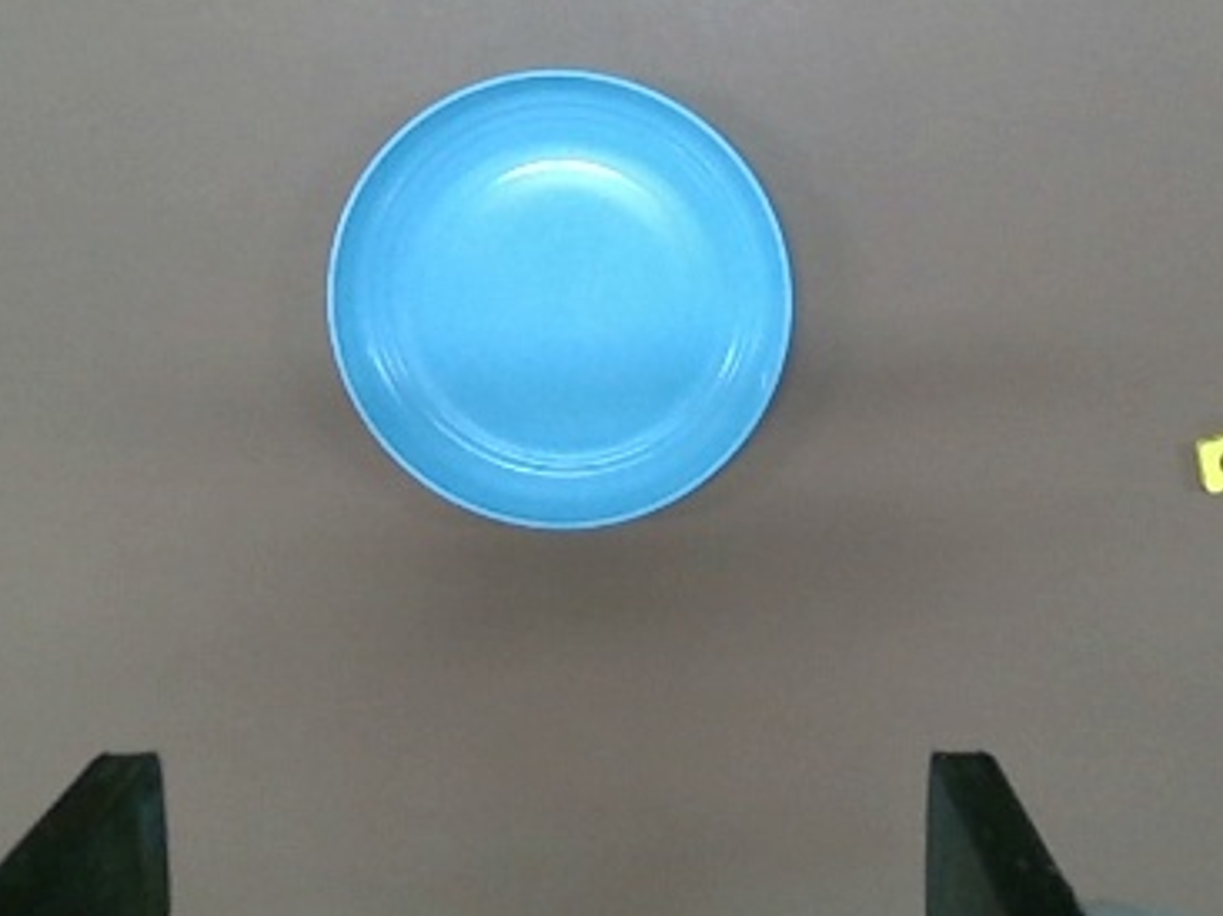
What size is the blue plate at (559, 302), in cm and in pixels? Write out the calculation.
True span ≈ 19.7 cm
Opposite edges: (329, 299), (790, 299)
Span in the image = 790 - 329 = 461 px
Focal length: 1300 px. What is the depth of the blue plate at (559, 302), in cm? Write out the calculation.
Depth = focal length × true span / span in the image = 1300 × 19.7 / 461 = 55.6 cm
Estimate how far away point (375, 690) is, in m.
0.61
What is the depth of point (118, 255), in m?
0.58
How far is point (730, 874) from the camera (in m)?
0.61
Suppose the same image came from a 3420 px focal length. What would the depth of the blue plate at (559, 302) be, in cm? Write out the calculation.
Depth = focal length × true span / span in the image = 3420 × 19.7 / 461 = 146.1 cm
